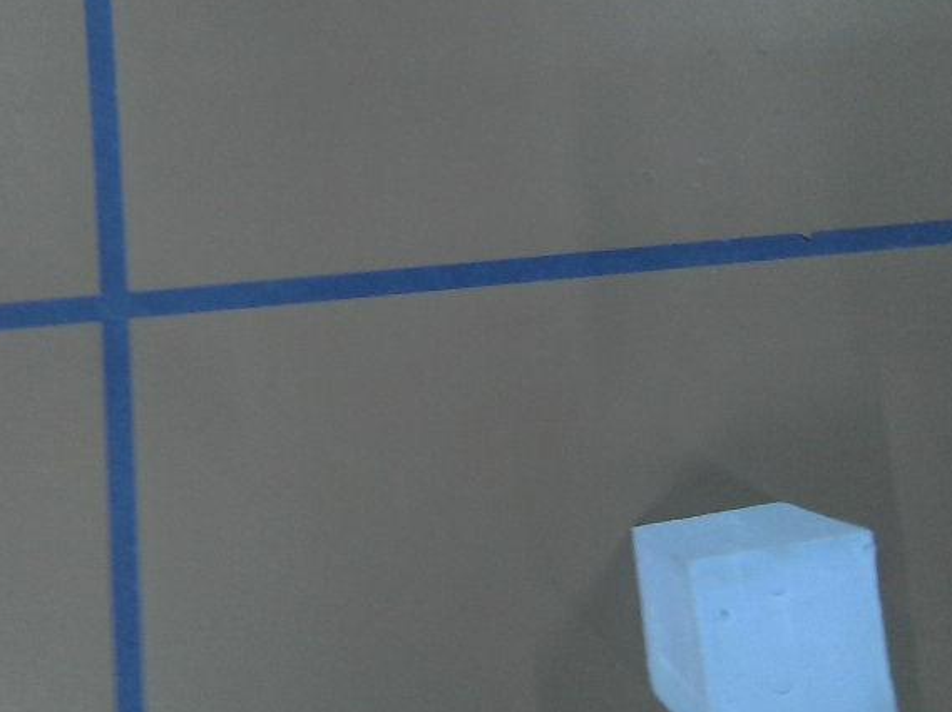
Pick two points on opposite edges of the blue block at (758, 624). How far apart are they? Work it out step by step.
Real span: about 8.0 cm
Edge pixels: (646, 638), (879, 609)
Apparent span = sqrt((879 - 646)^2 + (638 - 609)^2) = 235 px
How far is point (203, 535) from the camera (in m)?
0.286
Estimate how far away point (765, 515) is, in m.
0.283
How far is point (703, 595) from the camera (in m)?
0.237
